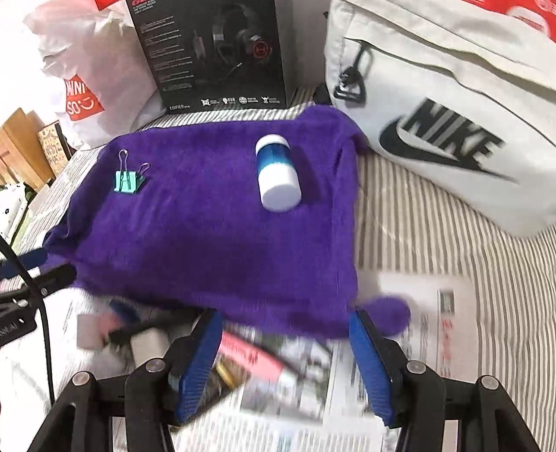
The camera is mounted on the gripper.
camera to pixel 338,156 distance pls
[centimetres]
Around 25.3 centimetres.
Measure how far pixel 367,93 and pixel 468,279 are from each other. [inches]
Around 7.8 inches.
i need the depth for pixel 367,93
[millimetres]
Around 230 millimetres.
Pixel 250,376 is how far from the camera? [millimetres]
Around 172 millimetres.
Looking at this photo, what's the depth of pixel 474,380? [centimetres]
Around 13.6 centimetres.
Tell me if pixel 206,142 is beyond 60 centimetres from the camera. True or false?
False.
